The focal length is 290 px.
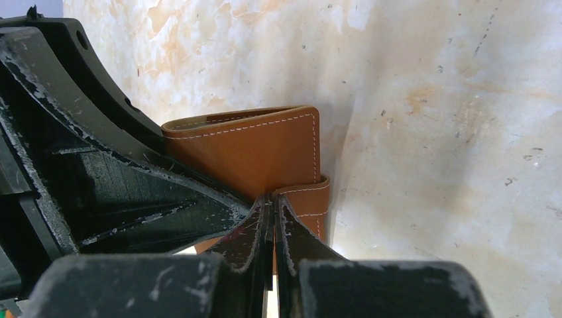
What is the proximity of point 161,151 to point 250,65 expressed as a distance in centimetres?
9.8

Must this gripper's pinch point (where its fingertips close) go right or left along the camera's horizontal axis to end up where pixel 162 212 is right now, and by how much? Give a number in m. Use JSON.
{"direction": "left", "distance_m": 0.050}

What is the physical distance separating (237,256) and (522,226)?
11.6 cm

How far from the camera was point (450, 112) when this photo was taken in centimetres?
12.7

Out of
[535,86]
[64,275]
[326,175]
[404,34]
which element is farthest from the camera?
[326,175]

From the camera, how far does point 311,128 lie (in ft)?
0.453

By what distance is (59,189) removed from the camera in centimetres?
10.2

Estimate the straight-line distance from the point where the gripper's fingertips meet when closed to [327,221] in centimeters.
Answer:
4.5

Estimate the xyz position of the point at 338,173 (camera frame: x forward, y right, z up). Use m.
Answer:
(0.167, 0.033, -0.007)

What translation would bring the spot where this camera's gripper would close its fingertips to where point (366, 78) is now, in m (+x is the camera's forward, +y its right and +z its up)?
(0.001, 0.049, 0.064)

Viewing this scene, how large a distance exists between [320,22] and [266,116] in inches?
2.92

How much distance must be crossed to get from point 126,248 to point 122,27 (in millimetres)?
304

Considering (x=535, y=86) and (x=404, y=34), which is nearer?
(x=535, y=86)

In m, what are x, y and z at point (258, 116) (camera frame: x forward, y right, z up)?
(0.131, -0.010, 0.020)

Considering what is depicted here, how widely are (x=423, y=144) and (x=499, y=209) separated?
0.040 meters

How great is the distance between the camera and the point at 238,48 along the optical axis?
209mm

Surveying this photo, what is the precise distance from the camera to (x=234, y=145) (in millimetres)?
132

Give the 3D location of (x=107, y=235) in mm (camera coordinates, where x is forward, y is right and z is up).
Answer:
(120, -73, -31)

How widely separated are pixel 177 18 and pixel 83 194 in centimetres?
20.3

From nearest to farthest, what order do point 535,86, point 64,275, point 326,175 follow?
point 64,275
point 535,86
point 326,175

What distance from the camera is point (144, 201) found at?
0.123m

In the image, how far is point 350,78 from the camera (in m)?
0.156

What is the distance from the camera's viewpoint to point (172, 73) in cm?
27.2

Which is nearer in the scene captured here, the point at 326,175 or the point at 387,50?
the point at 387,50

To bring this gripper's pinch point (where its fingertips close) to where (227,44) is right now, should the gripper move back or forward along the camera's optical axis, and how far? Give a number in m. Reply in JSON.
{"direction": "forward", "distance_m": 0.068}

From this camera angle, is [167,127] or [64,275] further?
[167,127]

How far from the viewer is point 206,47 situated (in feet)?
0.767
